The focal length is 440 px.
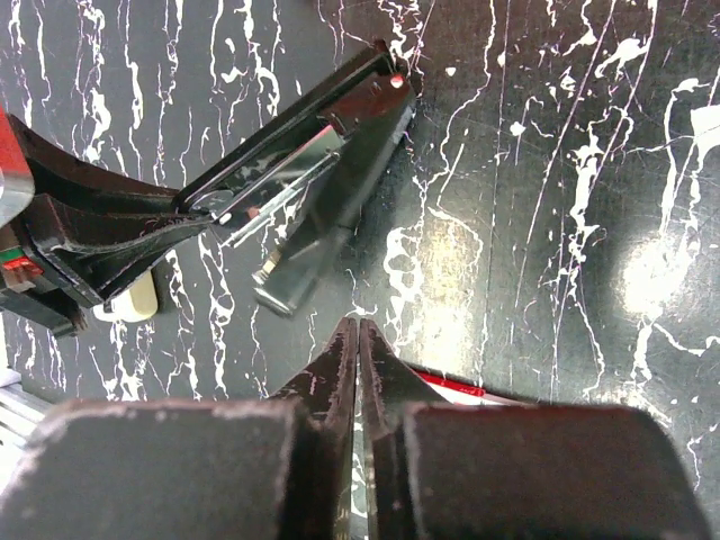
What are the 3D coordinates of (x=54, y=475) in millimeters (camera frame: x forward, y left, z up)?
(31, 22, -14)

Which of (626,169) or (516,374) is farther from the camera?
(516,374)

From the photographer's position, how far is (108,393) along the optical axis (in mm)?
446

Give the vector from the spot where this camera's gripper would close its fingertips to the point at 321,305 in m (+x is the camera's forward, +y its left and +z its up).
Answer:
(0.150, 0.028, -0.001)

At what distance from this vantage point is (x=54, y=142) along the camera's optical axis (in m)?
0.432

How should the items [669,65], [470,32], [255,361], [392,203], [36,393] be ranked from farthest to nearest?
[36,393] > [255,361] > [392,203] > [470,32] > [669,65]

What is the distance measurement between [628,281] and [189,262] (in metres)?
0.308

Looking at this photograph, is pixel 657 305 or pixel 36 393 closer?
pixel 657 305

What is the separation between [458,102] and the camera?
0.237m

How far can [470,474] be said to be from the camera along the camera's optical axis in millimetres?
34

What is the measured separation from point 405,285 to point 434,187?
0.060 m

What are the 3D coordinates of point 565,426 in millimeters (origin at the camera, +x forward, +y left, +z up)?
(33, -15, -12)

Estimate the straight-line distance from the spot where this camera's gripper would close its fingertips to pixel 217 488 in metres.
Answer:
0.117

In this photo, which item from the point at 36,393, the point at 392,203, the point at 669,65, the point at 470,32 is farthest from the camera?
the point at 36,393

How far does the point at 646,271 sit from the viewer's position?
205 millimetres

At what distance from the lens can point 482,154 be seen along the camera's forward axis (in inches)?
9.23

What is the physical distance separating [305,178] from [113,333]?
0.993 ft

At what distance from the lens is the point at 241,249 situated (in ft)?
1.077

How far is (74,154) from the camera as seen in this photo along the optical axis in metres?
0.417

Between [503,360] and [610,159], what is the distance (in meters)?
0.116

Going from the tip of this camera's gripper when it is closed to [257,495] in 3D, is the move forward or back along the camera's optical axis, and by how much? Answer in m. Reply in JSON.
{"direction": "back", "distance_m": 0.112}

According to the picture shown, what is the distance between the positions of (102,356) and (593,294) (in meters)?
0.445

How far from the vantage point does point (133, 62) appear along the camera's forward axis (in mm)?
359

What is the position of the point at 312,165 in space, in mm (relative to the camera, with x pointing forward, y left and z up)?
(238, 28, 59)

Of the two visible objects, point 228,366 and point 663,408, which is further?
point 228,366

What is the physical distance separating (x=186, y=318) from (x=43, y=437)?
360 mm

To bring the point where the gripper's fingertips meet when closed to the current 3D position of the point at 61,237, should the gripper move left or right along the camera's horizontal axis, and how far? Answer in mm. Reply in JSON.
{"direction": "left", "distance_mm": 114}
